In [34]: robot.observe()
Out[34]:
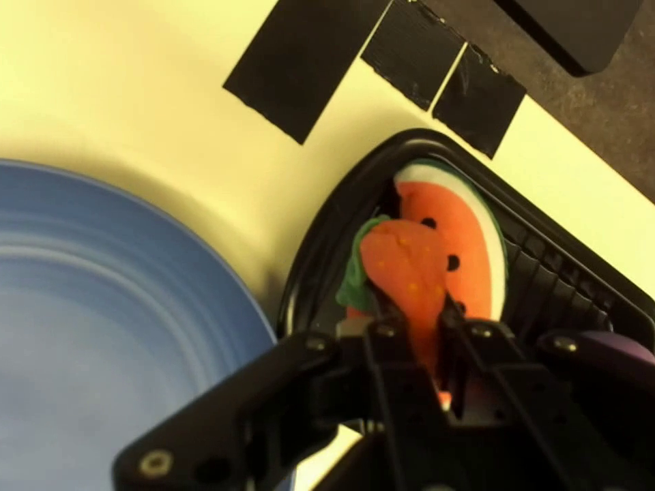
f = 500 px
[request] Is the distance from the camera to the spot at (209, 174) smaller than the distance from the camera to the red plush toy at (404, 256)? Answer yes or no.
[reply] No
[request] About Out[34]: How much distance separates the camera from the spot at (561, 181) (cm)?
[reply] I'd estimate 32.1 centimetres.
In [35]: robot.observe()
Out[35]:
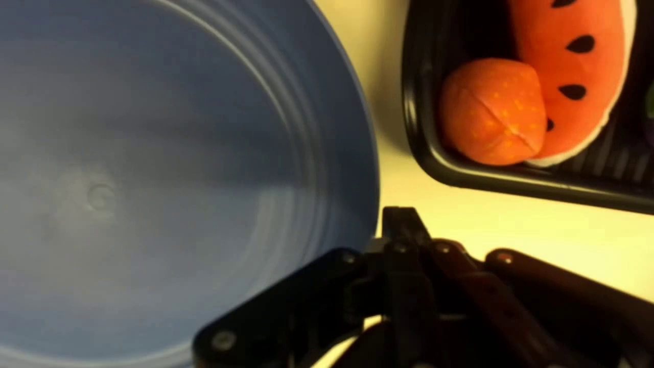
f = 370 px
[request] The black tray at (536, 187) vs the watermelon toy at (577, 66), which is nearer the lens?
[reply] the watermelon toy
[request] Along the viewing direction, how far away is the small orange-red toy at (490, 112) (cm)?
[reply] About 16.2 centimetres.
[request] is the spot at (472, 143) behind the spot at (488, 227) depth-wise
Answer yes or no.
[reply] No
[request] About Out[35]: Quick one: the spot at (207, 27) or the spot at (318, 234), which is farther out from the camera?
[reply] The spot at (318, 234), I'd say.
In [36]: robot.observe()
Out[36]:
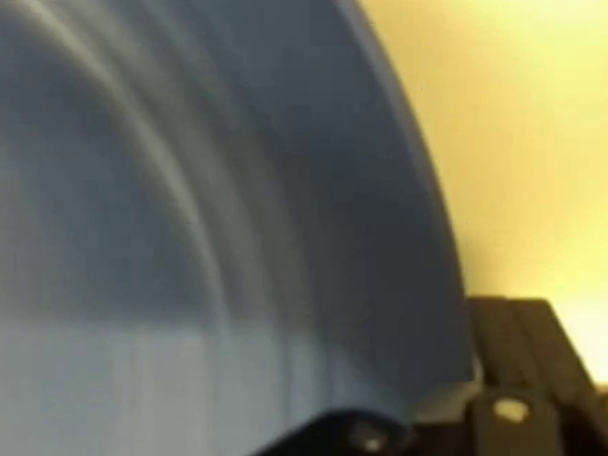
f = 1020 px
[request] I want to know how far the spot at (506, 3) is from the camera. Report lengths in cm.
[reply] 16.3 centimetres, roughly.
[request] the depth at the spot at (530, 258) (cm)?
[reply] Its depth is about 17.6 centimetres.
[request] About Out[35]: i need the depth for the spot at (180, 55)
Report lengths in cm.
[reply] Close to 16.9 centimetres.
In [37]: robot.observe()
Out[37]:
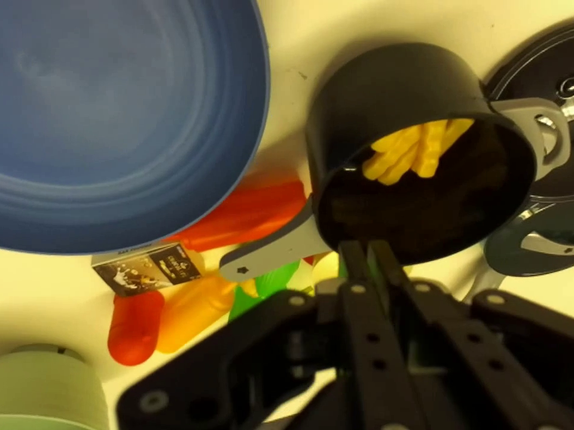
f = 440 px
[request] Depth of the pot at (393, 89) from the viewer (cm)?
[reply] Roughly 21.3 centimetres from the viewpoint.
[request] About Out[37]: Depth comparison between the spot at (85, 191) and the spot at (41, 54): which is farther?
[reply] The spot at (85, 191) is more distant.
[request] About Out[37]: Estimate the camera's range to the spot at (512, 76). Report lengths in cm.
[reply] It's 25.7 centimetres away.
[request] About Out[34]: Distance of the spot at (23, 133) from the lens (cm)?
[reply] The spot at (23, 133) sits about 21.4 centimetres away.
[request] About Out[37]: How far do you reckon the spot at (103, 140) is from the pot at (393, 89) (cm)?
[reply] Looks like 18.0 centimetres.
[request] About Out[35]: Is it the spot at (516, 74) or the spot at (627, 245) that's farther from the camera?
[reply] That's the spot at (627, 245).
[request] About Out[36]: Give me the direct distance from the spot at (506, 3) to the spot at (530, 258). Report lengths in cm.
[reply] Around 4.3 centimetres, point to point.
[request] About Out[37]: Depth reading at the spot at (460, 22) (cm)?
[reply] Its depth is about 24.9 centimetres.
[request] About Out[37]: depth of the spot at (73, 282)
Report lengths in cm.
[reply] 38.0 centimetres or so.
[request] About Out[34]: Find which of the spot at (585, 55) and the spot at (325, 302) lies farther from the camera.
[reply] I think the spot at (585, 55).
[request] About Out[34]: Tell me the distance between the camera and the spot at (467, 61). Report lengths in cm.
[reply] 29.1 centimetres, roughly.
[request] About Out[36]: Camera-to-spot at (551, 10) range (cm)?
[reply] That's 16.4 centimetres.
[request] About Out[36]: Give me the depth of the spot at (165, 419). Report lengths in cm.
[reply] Depth: 18.6 centimetres.
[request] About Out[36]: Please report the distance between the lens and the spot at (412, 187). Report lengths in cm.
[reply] Estimated at 16.2 centimetres.
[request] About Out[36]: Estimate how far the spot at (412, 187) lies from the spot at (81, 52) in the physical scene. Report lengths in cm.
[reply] 5.7 centimetres or so.
